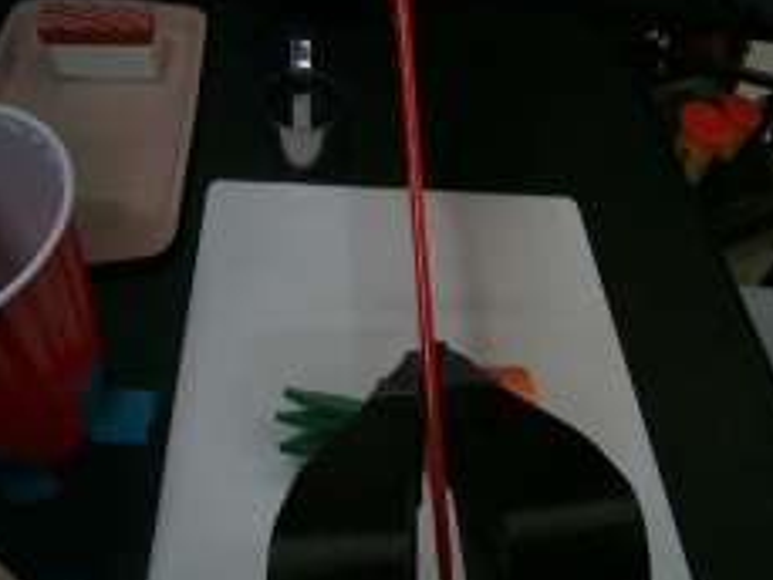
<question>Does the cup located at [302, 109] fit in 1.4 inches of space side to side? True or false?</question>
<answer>false</answer>
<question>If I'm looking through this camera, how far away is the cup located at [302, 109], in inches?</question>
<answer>Somewhere near 16 inches.</answer>
